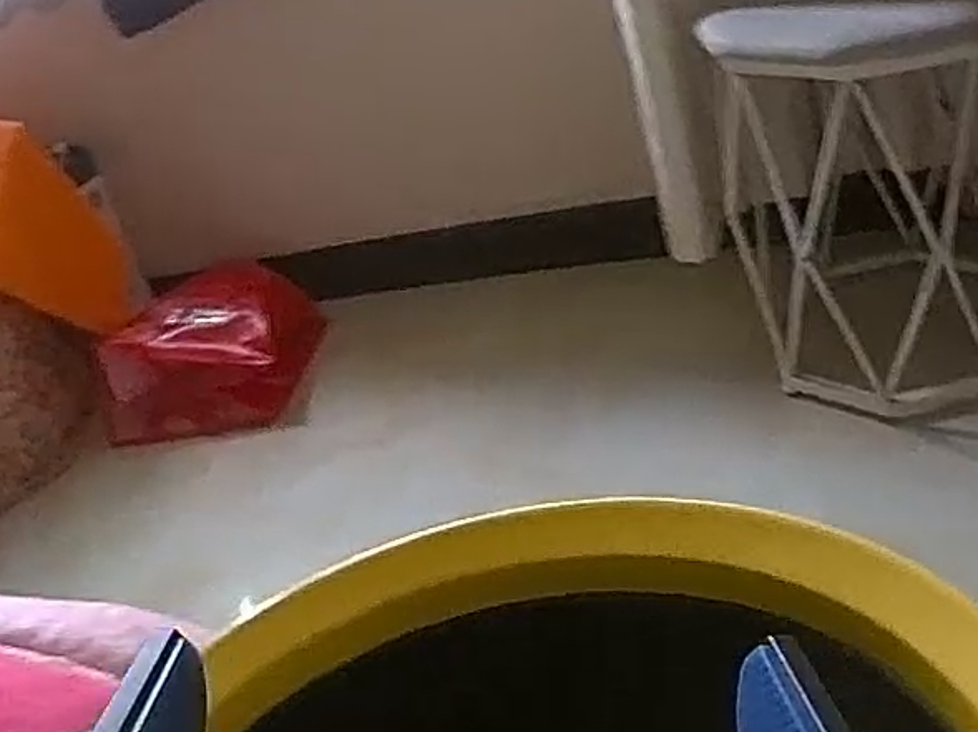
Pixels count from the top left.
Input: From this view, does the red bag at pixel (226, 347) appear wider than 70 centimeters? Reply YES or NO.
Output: NO.
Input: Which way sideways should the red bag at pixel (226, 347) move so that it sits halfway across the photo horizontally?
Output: Right.
